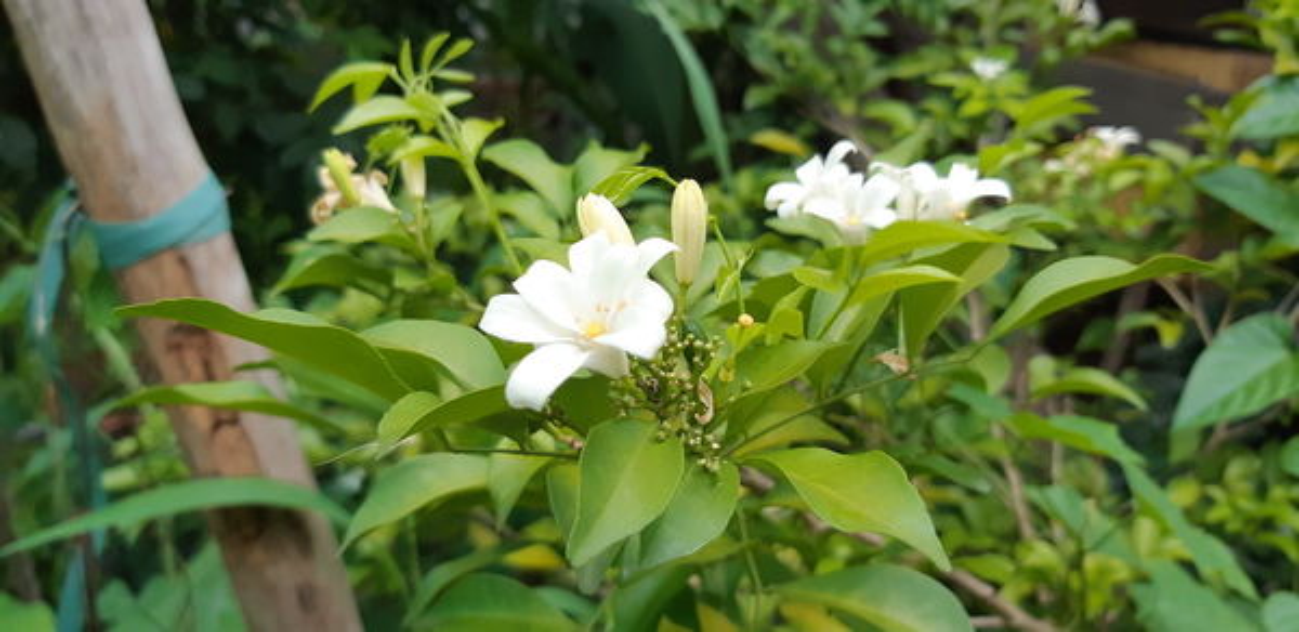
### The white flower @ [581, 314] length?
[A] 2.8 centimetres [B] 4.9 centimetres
[B]

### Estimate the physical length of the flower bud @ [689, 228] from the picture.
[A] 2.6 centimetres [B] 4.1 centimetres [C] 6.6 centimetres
[A]

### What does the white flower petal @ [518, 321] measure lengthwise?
2.0 centimetres.

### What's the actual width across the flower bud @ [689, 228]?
0.9 centimetres.

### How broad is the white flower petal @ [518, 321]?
0.9 centimetres.

